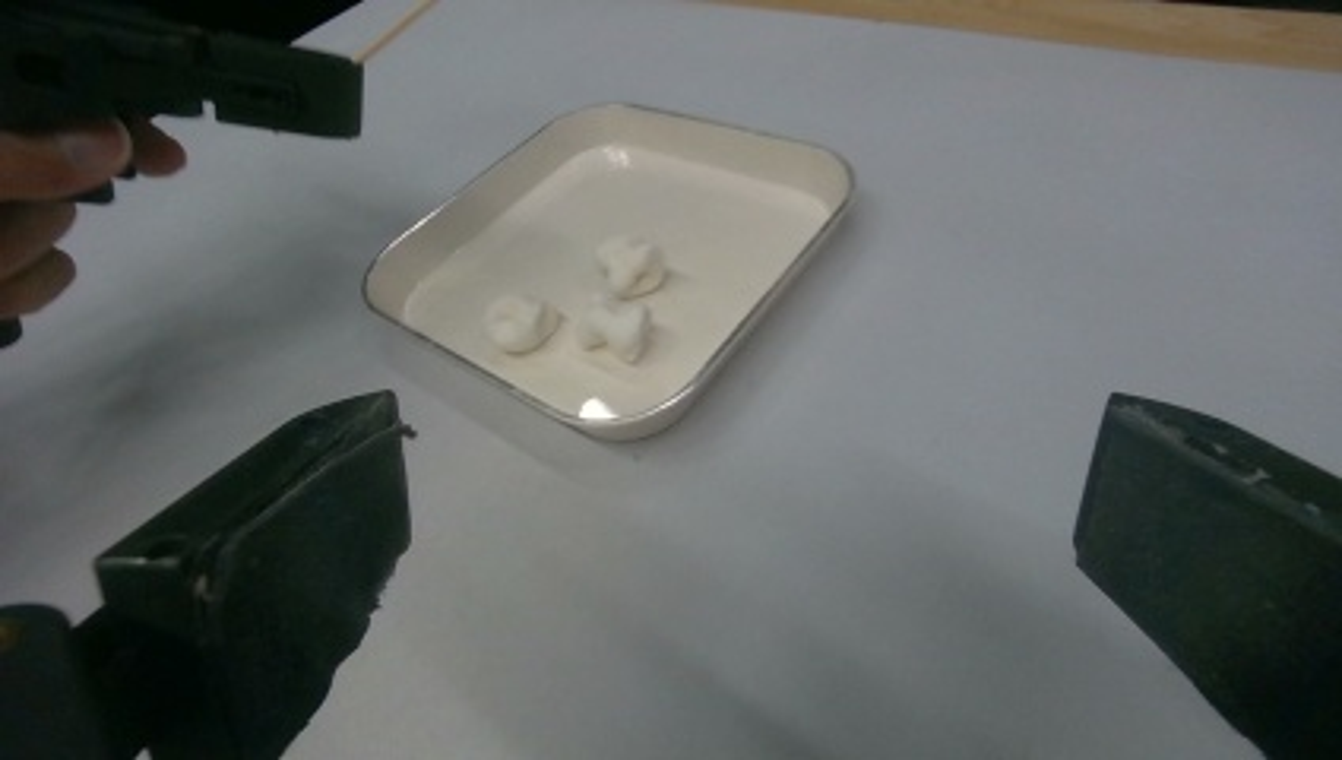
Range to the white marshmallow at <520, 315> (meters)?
It's 0.240 m away.
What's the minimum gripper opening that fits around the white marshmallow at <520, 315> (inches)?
Maybe 0.9 in.
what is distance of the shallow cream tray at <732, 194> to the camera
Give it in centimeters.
That's 28.3 cm.
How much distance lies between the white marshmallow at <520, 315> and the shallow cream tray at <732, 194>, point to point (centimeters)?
About 10.4 cm, straight-line.
